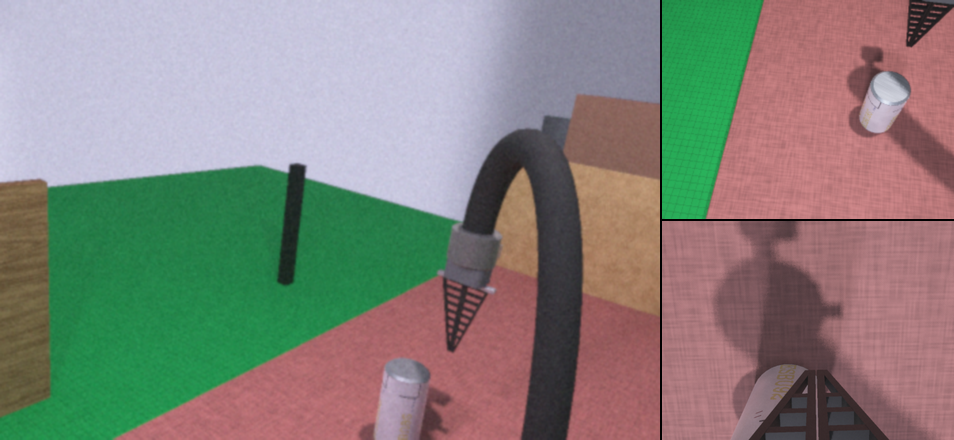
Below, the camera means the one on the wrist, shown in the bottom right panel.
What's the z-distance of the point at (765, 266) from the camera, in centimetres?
26.8

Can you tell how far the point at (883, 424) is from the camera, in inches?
12.0

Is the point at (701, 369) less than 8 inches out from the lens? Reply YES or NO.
NO

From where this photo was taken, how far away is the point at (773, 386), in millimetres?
244

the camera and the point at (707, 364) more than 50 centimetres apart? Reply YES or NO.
NO

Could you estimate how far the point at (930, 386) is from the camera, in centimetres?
29.2

